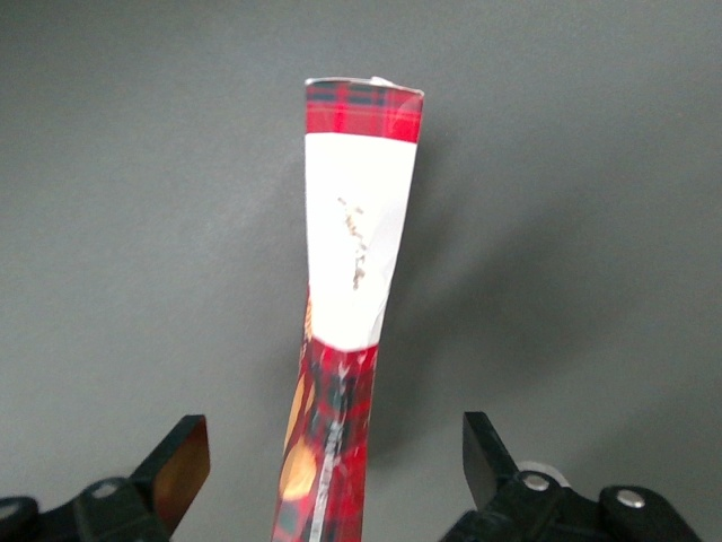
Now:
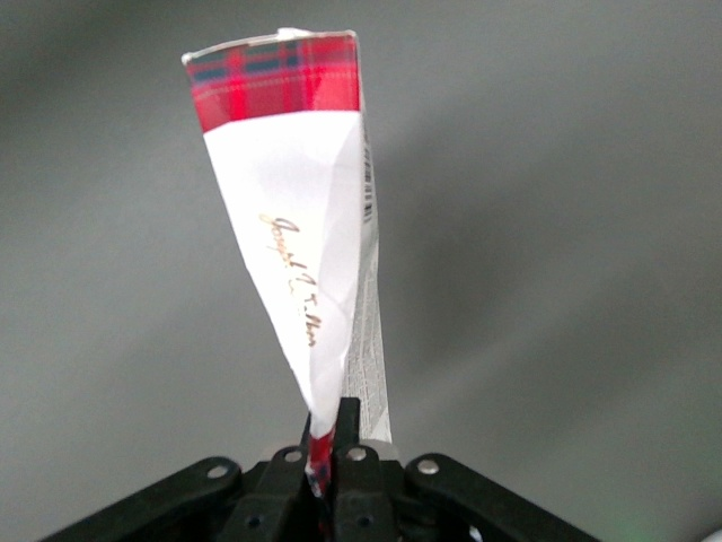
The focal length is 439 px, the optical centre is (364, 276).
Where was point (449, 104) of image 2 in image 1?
[539, 93]
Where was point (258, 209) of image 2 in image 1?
moved
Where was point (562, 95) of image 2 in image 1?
out of view
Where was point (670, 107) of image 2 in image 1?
out of view
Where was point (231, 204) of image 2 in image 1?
moved
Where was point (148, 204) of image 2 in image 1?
[67, 254]
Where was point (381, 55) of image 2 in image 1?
[429, 17]
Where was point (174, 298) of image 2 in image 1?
[108, 394]
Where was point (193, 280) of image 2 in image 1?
[136, 368]
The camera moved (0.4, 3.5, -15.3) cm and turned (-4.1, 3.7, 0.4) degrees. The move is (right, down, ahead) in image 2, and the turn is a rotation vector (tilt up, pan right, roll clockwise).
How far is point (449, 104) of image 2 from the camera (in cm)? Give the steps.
Match in image 1: (539, 93)
Lens distortion: small
With the camera's turn undone = (539, 93) rotated by (4.1, -3.7, -0.4) degrees = (511, 59)
Shift in x = 511 - 449 = 62 px
Pixels from centre = 511 - 364 = 147 px
Depth = (focal length * move right - pixels from centre * move ahead) / shift = (439 * 0.4 - 147 * (-15.3)) / 62 = (175.6 - (-2249.1)) / 62 = 2424.7 / 62 = 39.1 cm
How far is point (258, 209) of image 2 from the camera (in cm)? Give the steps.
Match in image 1: it moved, so can't triangulate
Depth by eye ~ 12.7 cm
